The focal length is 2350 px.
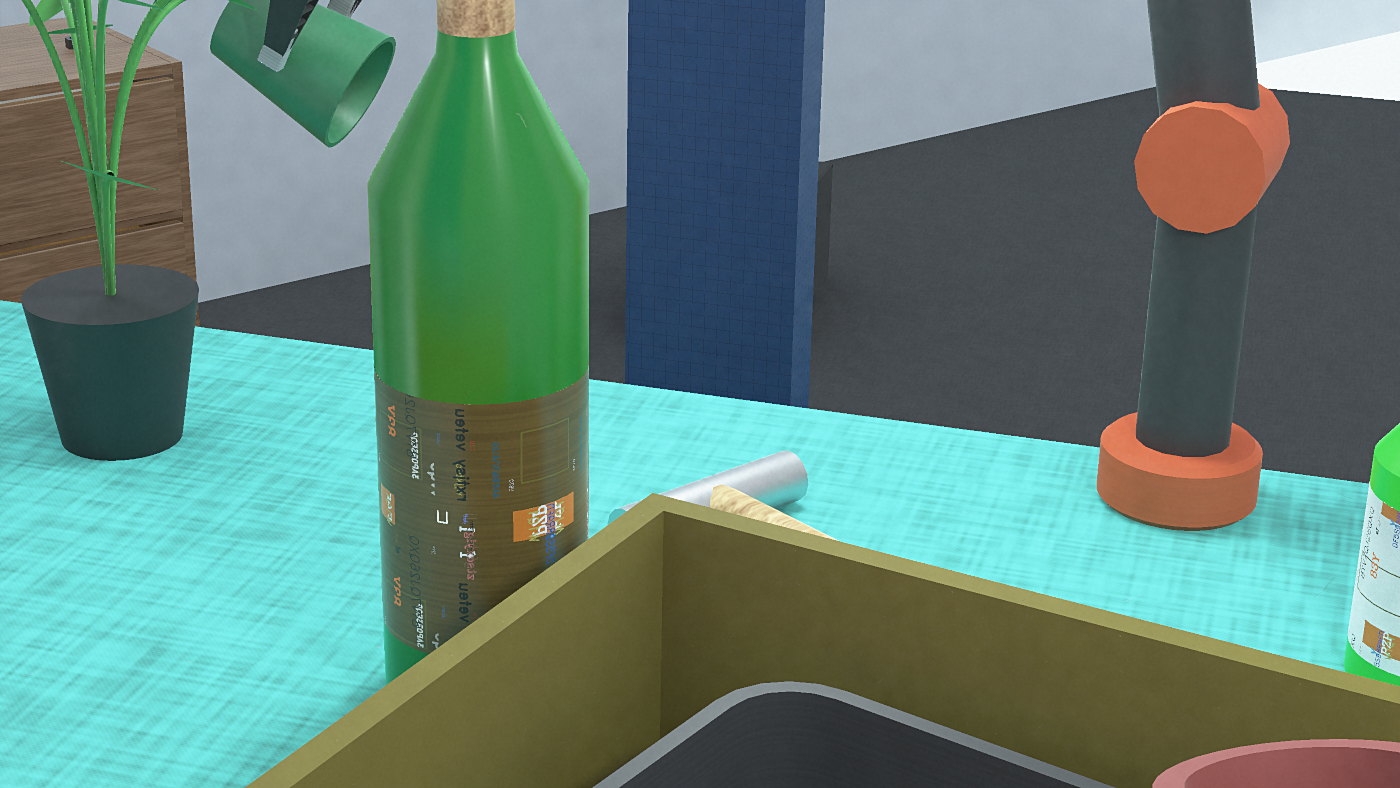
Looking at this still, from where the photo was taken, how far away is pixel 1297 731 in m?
0.82

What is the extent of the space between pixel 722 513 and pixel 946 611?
0.333 ft

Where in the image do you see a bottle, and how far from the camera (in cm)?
[476,337], 91.4 cm

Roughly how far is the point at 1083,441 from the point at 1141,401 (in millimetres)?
2290

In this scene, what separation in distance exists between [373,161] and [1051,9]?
1674 mm

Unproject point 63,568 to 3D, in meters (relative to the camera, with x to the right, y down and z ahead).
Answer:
(-0.305, 0.084, 1.125)

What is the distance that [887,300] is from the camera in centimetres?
399.0

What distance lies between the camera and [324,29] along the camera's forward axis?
130.7 cm

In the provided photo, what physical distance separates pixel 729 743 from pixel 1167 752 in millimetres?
158

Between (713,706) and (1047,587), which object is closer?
(713,706)

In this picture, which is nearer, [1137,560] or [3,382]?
[1137,560]

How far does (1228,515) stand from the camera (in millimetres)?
1185

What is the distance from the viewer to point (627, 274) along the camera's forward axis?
284.1 centimetres

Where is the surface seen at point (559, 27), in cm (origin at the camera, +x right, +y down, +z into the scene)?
(-25.1, -65.5, 420.1)

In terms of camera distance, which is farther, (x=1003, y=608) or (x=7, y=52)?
(x=7, y=52)

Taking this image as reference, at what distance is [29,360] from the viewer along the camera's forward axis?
136.5 centimetres

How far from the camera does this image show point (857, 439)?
128.5 centimetres

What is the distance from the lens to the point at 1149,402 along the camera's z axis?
1188mm
